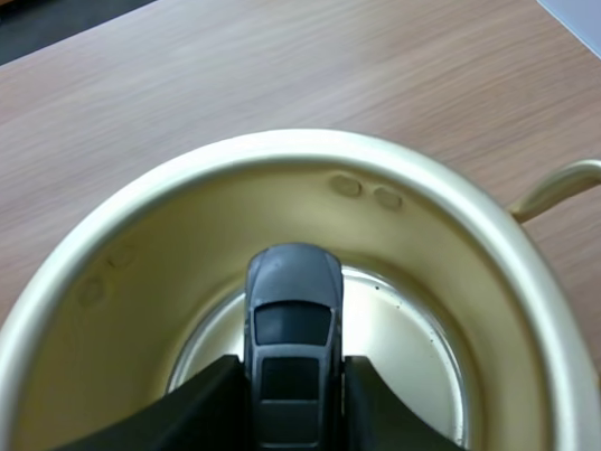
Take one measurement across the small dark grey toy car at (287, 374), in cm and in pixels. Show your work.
Actual size ≈ 2.2 cm
Endpoints: (246, 374), (340, 376)
Apparent size = √((340 - 246)² + (376 - 374)²) = 94 px
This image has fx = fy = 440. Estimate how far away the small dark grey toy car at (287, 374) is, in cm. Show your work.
Depth = focal length × actual size / apparent size = 440 × 2.2 / 94 = 10.3 cm
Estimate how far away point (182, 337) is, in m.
0.166
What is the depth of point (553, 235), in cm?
18.5
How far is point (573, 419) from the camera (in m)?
0.091
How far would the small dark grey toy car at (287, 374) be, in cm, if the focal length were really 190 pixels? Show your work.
Depth = focal length × actual size / apparent size = 190 × 2.2 / 94 = 4.4 cm
